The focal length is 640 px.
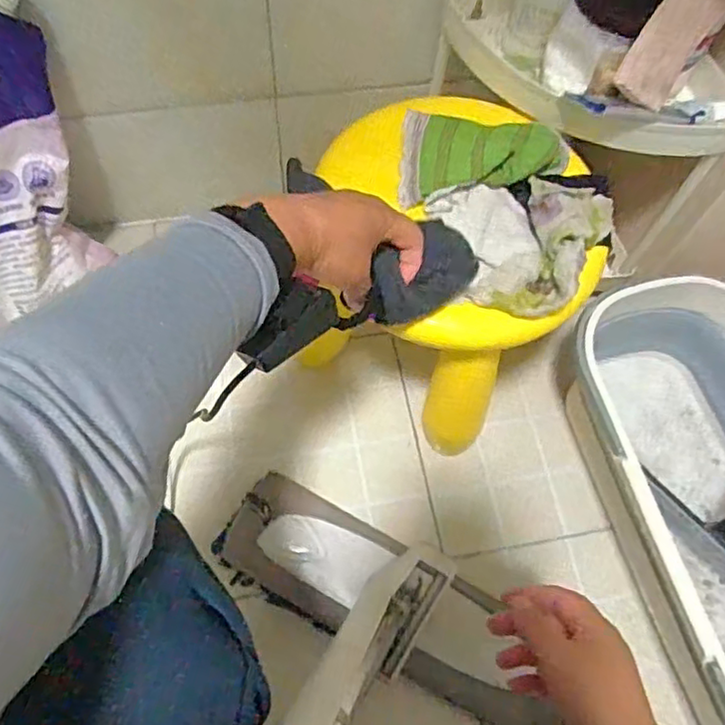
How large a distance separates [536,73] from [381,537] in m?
0.523

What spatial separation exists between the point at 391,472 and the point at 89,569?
0.553 meters

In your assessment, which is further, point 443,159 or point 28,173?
point 28,173

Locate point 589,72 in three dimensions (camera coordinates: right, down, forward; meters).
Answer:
(0.215, -0.275, 0.604)

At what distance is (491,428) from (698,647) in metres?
0.328

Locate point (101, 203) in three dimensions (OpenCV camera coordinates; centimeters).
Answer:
(-32.9, -20.0, 80.3)

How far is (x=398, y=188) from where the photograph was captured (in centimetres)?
60.1

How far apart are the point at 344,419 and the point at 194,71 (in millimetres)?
442

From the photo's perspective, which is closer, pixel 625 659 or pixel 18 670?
pixel 18 670

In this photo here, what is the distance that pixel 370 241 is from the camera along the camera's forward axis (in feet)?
1.552

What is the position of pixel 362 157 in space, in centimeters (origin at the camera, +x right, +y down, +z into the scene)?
(0.0, -19.7, 61.4)

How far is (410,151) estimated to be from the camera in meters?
0.611

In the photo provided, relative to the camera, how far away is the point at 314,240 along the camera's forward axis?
1.405 ft

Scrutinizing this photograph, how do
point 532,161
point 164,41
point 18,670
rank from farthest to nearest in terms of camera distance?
point 164,41, point 532,161, point 18,670

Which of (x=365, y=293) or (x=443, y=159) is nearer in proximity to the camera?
(x=365, y=293)

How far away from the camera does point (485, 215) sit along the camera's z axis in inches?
22.99

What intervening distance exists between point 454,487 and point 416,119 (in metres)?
0.425

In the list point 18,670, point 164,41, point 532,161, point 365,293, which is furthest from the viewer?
point 164,41

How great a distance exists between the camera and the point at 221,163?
2.669 ft

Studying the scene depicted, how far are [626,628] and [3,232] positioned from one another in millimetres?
849

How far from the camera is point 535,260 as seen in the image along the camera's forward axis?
1.842 feet

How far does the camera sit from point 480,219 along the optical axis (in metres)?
0.581

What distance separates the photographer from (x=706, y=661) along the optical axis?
56.8 cm
